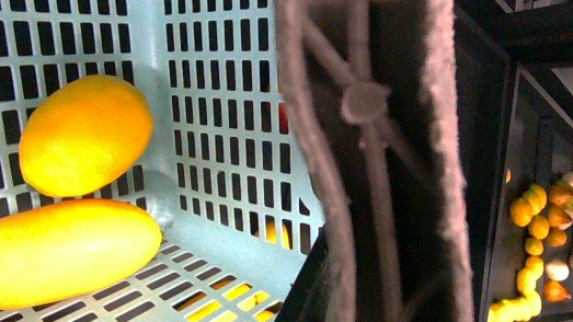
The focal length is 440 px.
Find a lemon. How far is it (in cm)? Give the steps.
Location: (83, 134)
Edge pixels: (23, 175), (145, 98)
Size in the image = sqrt((145 - 23)^2 + (175 - 98)^2) = 144 px
Actual size ≈ 8.4 cm
Distance = focal length * actual size / size in the image = 440 * 8.4 / 144 = 25.7 cm
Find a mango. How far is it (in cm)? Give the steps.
Location: (56, 252)
Edge pixels: (46, 205), (70, 298)
Size in the image = sqrt((70 - 46)^2 + (298 - 205)^2) = 96 px
Actual size ≈ 5.8 cm
Distance = focal length * actual size / size in the image = 440 * 5.8 / 96 = 26.6 cm
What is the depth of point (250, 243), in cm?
30.9
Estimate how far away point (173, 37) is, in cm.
32.4
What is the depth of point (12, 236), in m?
0.242
